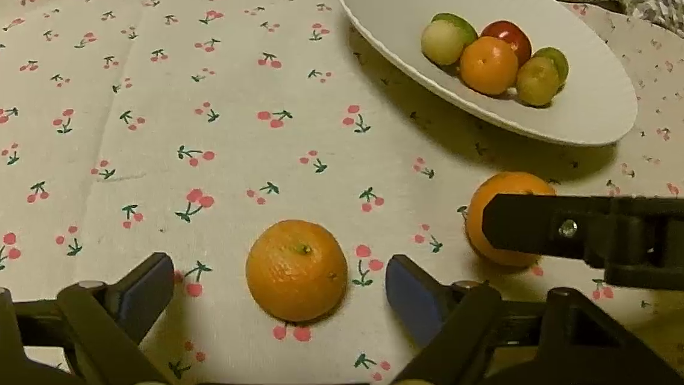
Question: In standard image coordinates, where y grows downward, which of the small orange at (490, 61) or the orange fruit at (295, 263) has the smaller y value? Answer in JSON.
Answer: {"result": "the small orange"}

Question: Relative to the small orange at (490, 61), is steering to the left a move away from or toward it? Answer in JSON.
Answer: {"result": "away from"}

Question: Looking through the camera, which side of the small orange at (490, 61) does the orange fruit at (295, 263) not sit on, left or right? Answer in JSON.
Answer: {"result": "right"}

